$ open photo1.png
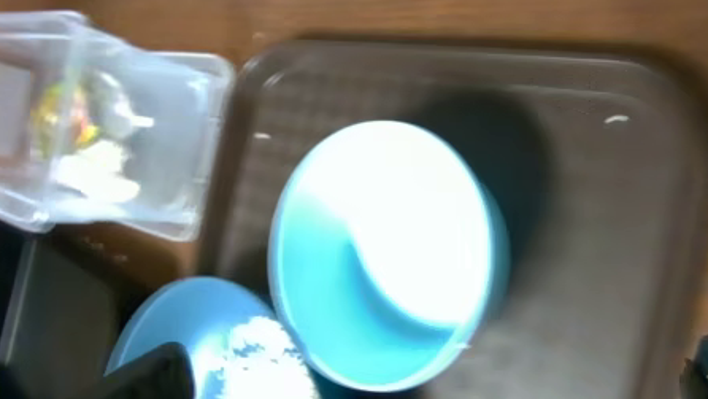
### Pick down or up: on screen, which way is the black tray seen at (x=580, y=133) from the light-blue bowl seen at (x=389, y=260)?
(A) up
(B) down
(A)

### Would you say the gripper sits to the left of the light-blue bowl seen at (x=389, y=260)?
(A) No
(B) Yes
(A)

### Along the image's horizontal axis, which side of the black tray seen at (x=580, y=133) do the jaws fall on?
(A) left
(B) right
(A)

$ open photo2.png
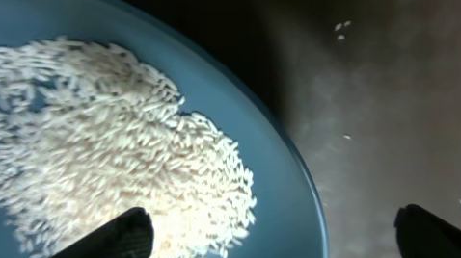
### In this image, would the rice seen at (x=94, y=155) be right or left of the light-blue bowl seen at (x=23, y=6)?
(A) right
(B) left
(A)

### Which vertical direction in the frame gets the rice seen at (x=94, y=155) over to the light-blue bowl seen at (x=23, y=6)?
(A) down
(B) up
(B)

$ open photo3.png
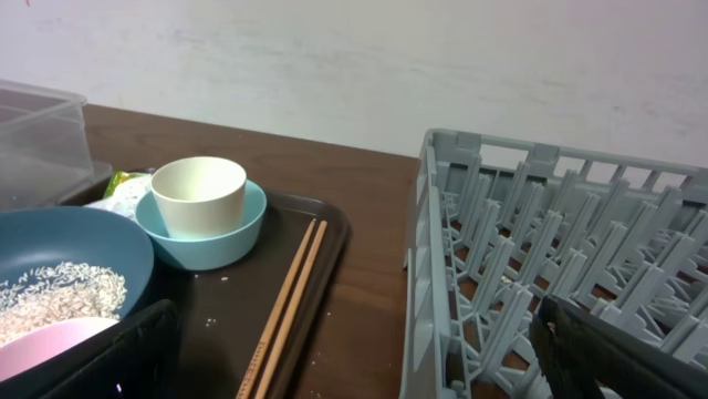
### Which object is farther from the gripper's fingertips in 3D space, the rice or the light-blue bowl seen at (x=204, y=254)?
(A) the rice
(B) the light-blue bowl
(A)

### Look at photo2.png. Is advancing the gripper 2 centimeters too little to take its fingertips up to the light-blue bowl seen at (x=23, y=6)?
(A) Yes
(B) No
(A)

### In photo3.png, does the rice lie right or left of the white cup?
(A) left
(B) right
(A)

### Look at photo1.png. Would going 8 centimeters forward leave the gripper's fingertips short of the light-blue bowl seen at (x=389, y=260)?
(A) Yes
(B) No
(A)

